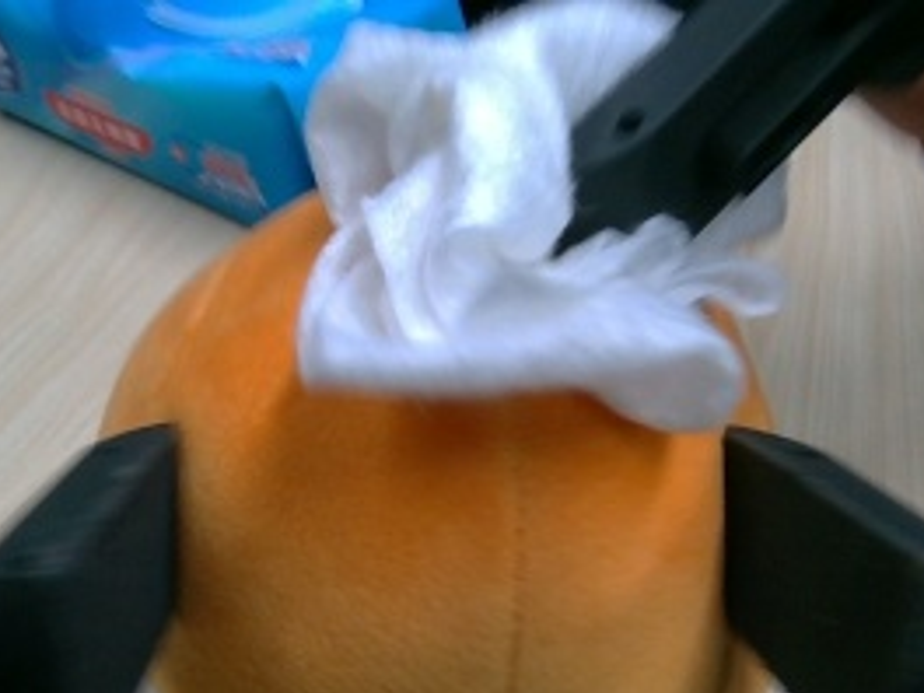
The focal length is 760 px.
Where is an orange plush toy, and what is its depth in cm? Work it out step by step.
Position in the image: (456, 666)
Endpoints: (178, 515), (721, 523)
Size in pixels = sqrt((721 - 178)^2 + (523 - 515)^2) = 543 px
Real size ≈ 6.1 cm
Depth = focal length * real size / size in pixels = 760 * 6.1 / 543 = 8.5 cm
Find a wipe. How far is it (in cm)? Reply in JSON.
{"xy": [446, 309], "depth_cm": 6.9}
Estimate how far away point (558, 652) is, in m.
0.085
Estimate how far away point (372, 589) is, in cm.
7.6
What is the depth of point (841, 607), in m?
0.071
